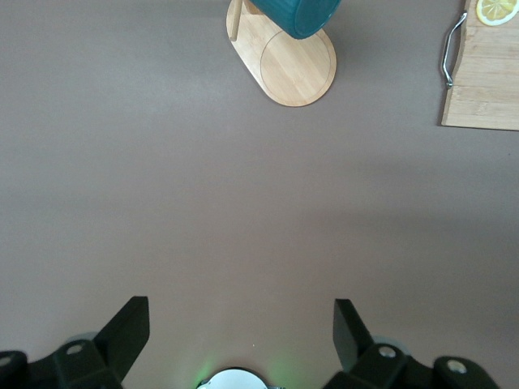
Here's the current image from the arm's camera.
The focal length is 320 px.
The gap from the gripper tips to the cup at <302, 16> is around 26.5 centimetres.
